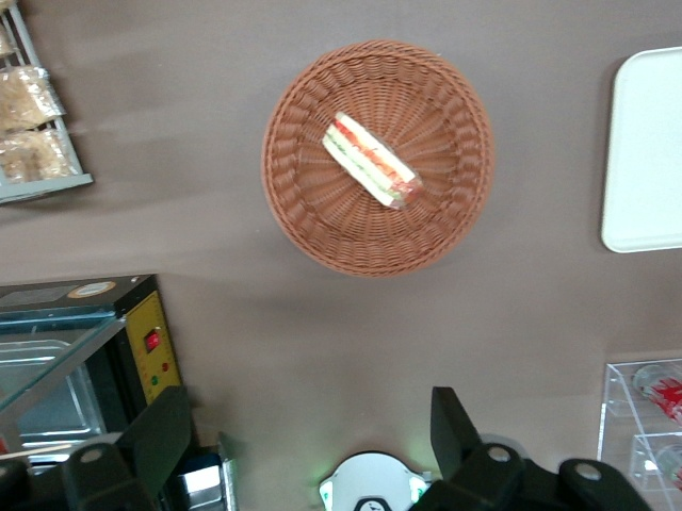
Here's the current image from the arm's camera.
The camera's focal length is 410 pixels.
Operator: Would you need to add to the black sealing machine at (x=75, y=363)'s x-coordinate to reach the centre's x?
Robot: yes
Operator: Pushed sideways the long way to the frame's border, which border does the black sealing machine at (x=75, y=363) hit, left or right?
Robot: right
